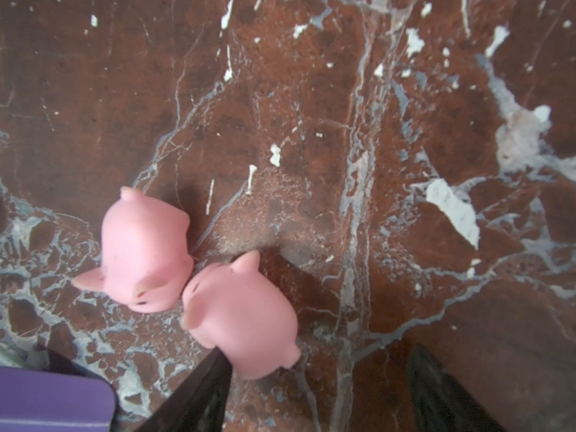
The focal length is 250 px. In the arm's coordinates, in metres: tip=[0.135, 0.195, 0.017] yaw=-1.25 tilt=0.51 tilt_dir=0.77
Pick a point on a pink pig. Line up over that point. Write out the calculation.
Pink pig: at (238, 313)
Going straight down, the gripper lands at: (319, 340)
Error right in the picture: about -0.021 m
Error up in the picture: about 0.019 m
Picture right, in the arm's axes = (cos(yaw), sin(yaw)) = (cos(-1.25), sin(-1.25)) = (0.315, -0.949)
Picture up, in the arm's axes = (-sin(yaw), cos(yaw)) = (0.949, 0.315)
Move = error right * picture right + error up * picture up = -0.021 * (0.315, -0.949) + 0.019 * (0.949, 0.315) = (0.011, 0.026) m
Goal = tip + move = (0.135, 0.195) + (0.011, 0.026) = (0.146, 0.221) m
Distance to move = sqrt(0.011^2 + 0.026^2) = 0.028 m
Already lined up (within 0.02 m)? 0.028 >= 0.02, so no
